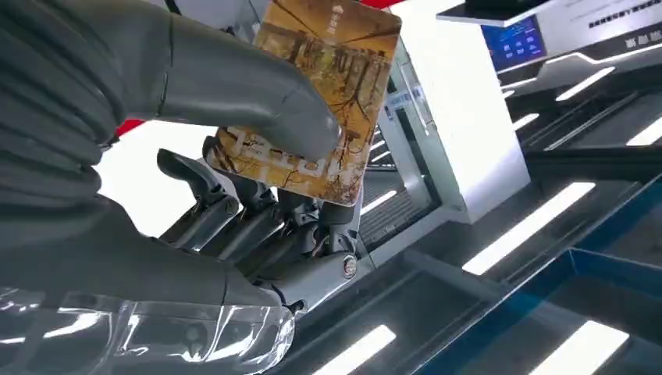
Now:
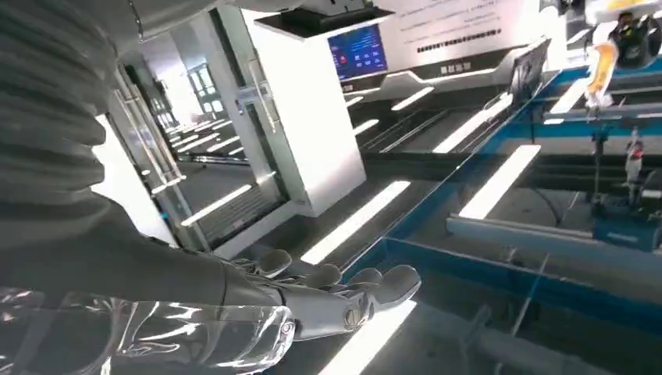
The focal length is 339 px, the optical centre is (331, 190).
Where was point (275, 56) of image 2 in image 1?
[427, 57]
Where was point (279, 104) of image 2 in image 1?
[430, 105]
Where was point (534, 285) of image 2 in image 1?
out of view
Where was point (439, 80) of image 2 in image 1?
[620, 57]
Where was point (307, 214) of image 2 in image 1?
[462, 220]
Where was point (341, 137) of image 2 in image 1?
[500, 133]
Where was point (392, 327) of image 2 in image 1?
[596, 360]
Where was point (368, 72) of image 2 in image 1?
[522, 61]
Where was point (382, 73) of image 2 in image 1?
[539, 61]
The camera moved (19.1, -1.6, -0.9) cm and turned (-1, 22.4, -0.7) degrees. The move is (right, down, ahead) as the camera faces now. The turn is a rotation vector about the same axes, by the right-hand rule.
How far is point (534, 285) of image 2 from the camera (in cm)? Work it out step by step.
Same point in image 1: out of view, so can't triangulate
Estimated depth ≈ 187.4 cm
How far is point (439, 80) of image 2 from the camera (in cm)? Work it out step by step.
Same point in image 1: (620, 57)
Lens distortion: small
With the camera's turn undone = (620, 57) rotated by (1, -22.4, 0.7) degrees = (444, 80)
Parallax in x = 444 - 439 = 5 px, too small to triangulate
Estimated depth ≈ 745.6 cm
